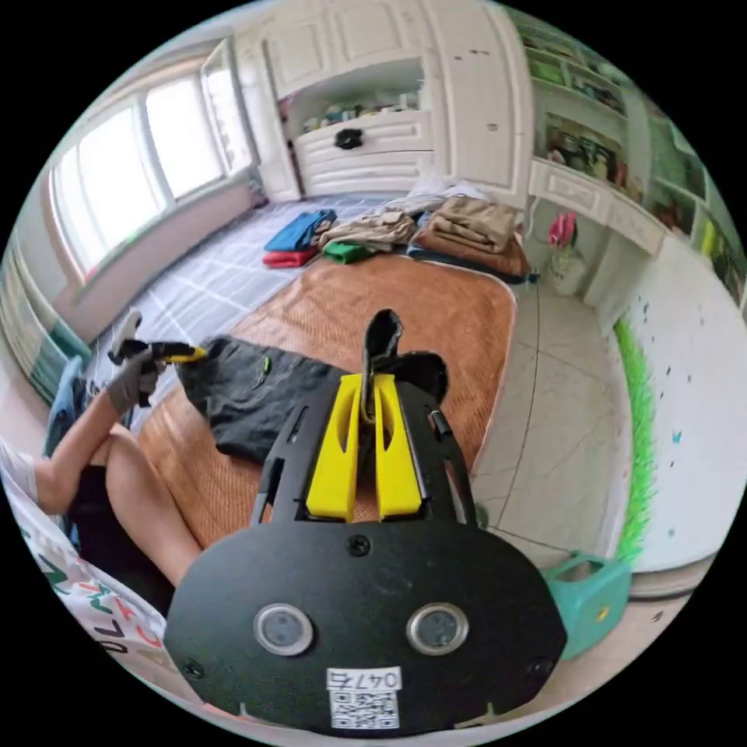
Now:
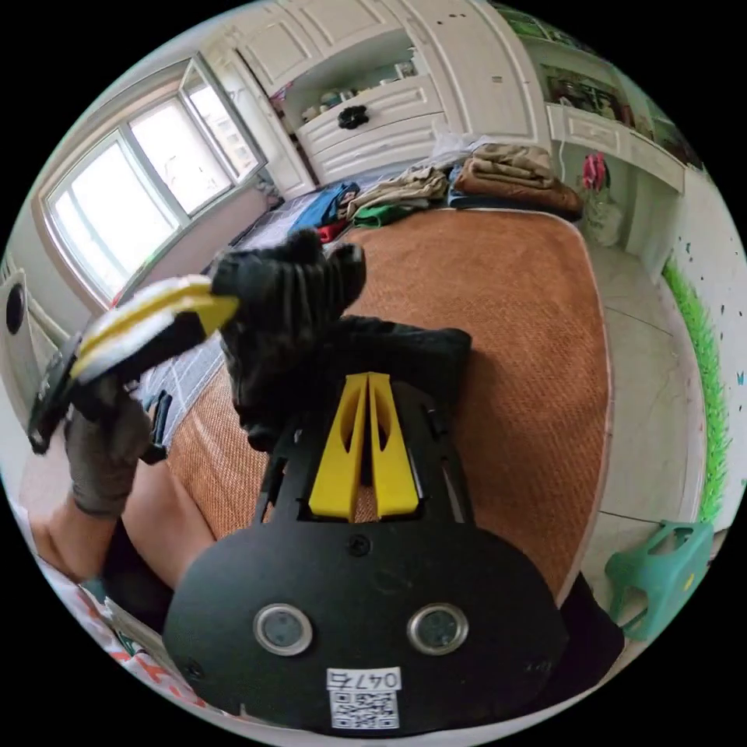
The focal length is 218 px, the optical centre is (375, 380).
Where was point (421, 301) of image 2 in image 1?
[356, 349]
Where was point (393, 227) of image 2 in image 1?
[355, 267]
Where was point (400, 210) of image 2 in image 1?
[364, 251]
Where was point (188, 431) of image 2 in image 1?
[158, 422]
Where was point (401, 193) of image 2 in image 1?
[369, 235]
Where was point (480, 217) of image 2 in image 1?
[431, 271]
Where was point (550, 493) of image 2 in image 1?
hidden
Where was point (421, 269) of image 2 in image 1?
[364, 318]
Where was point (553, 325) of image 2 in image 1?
[450, 384]
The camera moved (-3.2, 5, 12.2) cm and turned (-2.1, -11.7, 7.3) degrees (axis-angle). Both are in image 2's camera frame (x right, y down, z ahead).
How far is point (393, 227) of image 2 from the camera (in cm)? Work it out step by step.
Match in image 1: (355, 267)
Lens distortion: too large to triangulate
Depth by eye ≈ 56.8 cm
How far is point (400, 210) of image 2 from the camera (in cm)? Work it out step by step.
Match in image 1: (364, 251)
Lens distortion: too large to triangulate
Depth by eye ≈ 57.9 cm
